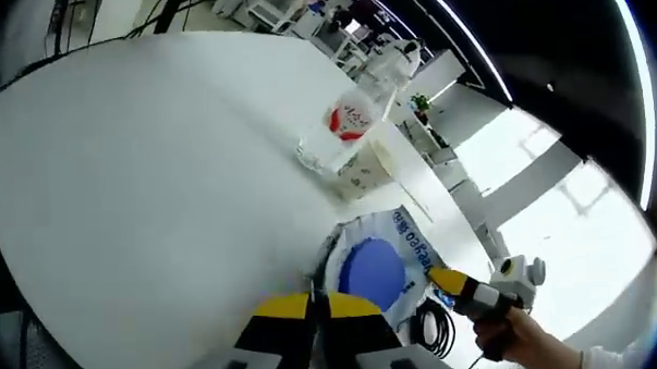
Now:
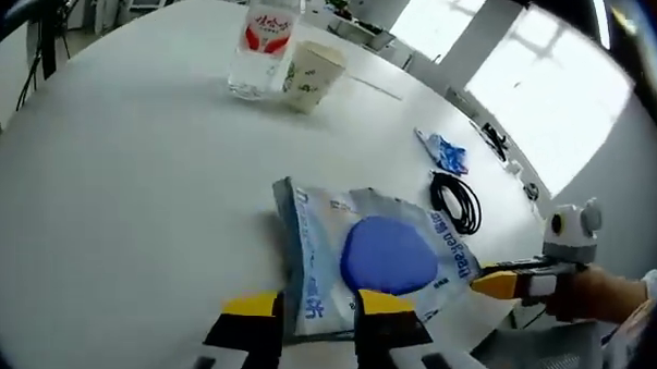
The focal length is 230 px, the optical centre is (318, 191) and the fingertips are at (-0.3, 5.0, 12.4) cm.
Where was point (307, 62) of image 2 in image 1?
[367, 161]
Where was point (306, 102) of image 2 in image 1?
[350, 194]
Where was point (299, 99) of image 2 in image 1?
[346, 187]
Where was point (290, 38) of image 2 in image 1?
[363, 135]
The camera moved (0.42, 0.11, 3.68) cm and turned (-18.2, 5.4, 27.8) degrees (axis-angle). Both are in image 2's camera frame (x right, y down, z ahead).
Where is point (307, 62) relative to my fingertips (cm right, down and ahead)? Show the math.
Match in image 1: (367, 161)
Lens distortion: too large to triangulate
Depth by eye ~ 22.8 cm
Right of the camera ~ -1.2 cm
Down from the camera ~ -14.4 cm
Offset = (right, down, depth) - fingertips = (-1.2, -14.4, 22.8) - (-0.3, 5.0, 12.4) = (-0.9, -19.4, 10.4) cm
Between the fingers? no
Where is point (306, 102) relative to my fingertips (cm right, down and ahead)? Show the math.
Match in image 1: (350, 194)
Lens distortion: small
With the camera's turn undone = (350, 194) rotated by (18.2, -5.4, -27.8) degrees = (309, 111)
Shift in y = 111 - 102 = 9 px, too small to triangulate
Depth by eye ~ 26.6 cm
Right of the camera ~ -1.4 cm
Down from the camera ~ -10.8 cm
Offset = (right, down, depth) - fingertips = (-1.4, -10.8, 26.6) - (-0.3, 5.0, 12.4) = (-1.1, -15.8, 14.2) cm
Between the fingers? no
